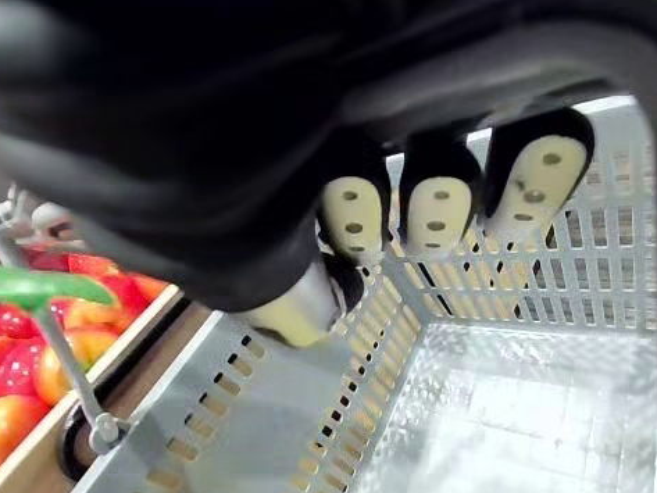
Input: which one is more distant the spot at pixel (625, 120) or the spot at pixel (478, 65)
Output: The spot at pixel (625, 120).
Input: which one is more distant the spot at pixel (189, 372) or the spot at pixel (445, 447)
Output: The spot at pixel (445, 447).
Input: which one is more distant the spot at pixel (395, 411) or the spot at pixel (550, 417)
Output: The spot at pixel (395, 411).
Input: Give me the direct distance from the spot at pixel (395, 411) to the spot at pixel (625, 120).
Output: 10.1 inches.
